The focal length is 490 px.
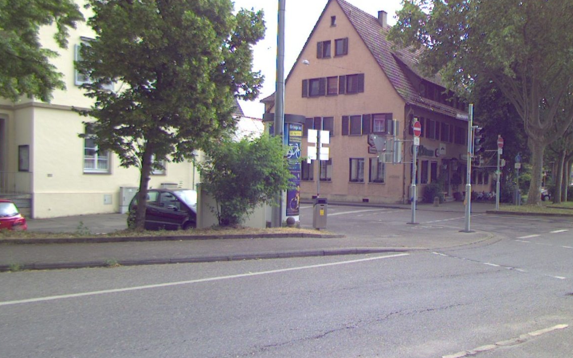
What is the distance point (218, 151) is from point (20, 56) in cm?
574

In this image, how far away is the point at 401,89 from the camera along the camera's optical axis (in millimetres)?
32445

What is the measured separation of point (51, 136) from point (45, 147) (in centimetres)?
49

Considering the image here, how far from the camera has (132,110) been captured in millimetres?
10326

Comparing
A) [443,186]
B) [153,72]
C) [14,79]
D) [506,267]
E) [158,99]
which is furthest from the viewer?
[443,186]

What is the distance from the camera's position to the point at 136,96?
513 inches

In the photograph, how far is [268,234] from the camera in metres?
11.4

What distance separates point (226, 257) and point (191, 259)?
0.65 meters

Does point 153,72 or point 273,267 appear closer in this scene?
point 273,267

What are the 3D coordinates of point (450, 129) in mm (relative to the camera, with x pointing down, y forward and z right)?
(-3835, 38168, 13265)

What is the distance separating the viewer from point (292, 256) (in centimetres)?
941

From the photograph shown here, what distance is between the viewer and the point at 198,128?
1050 cm

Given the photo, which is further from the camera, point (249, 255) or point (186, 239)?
point (186, 239)

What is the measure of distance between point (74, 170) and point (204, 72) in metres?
13.4

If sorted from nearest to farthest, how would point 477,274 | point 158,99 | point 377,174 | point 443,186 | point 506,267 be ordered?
1. point 477,274
2. point 506,267
3. point 158,99
4. point 377,174
5. point 443,186

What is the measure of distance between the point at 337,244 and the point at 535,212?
17.7 meters

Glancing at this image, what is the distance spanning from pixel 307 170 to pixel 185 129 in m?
26.8

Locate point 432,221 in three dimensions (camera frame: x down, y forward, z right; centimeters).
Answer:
(156, 1816, 557)

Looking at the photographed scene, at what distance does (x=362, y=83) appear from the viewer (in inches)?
1325

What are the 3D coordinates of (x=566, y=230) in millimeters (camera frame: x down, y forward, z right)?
(1654, 15444, 9447)

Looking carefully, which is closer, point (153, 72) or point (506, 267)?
point (506, 267)

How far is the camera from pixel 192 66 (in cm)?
996

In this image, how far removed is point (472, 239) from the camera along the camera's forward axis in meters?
12.3
